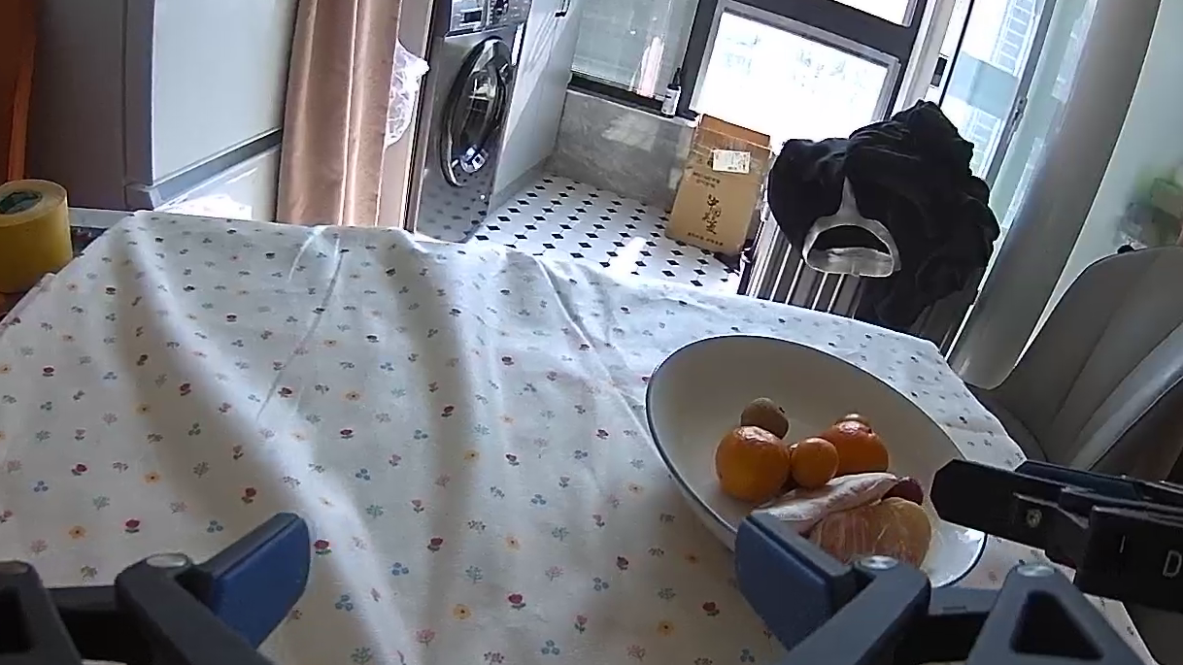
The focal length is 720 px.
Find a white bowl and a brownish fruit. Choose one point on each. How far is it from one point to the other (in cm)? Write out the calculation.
White bowl: at (697, 392), depth ≈ 40.2 cm
Brownish fruit: at (752, 458), depth ≈ 34.5 cm
Offset across the image ≈ 3.3 cm
Depth offset = 40.2 - 34.5 = 5.7 cm
Straight-line distance = √(offset across the image² + depth offset²) = √(3.3² + 5.7²) = 6.6 cm
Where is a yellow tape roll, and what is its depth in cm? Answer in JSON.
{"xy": [17, 221], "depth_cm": 37.3}
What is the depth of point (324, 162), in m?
1.22
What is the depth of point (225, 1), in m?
0.89
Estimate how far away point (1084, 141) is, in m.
0.97
